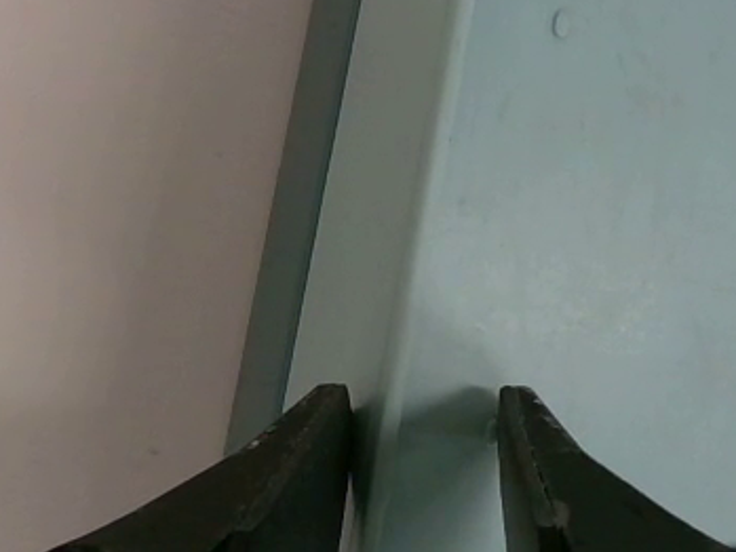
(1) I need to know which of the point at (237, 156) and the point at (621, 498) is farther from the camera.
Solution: the point at (237, 156)
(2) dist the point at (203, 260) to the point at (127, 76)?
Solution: 0.067 m
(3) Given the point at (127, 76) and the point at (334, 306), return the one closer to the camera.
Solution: the point at (334, 306)
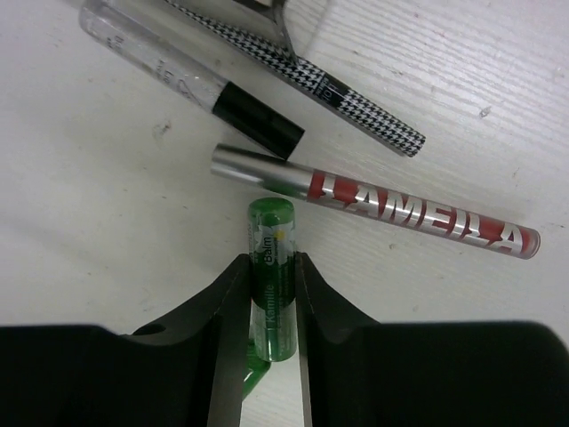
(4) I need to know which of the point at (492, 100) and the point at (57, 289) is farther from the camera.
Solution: the point at (57, 289)
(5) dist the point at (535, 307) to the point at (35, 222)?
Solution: 0.233 m
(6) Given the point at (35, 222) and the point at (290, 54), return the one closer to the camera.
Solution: the point at (290, 54)
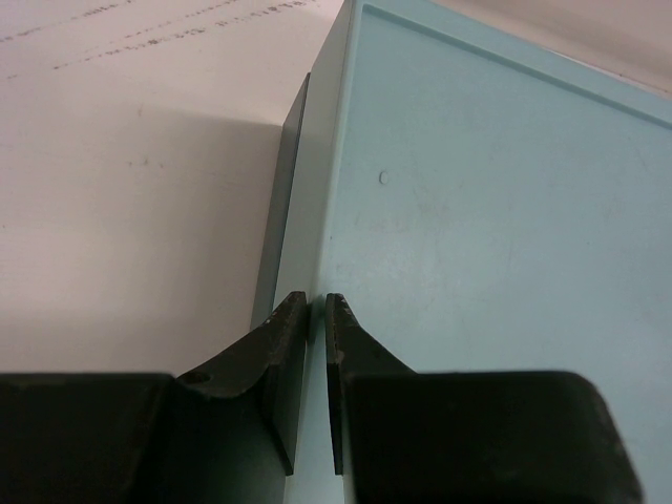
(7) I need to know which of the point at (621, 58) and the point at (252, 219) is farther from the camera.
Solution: the point at (621, 58)
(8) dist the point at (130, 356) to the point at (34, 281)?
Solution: 0.077 m
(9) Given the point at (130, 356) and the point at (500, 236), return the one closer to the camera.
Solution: the point at (500, 236)
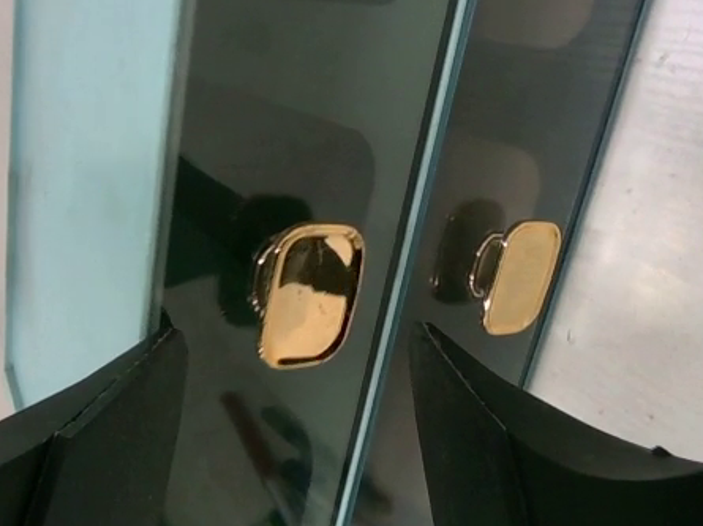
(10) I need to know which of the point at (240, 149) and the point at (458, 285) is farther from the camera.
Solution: the point at (458, 285)
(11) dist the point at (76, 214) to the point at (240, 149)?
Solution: 0.088 m
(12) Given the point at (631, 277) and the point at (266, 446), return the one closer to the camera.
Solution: the point at (266, 446)
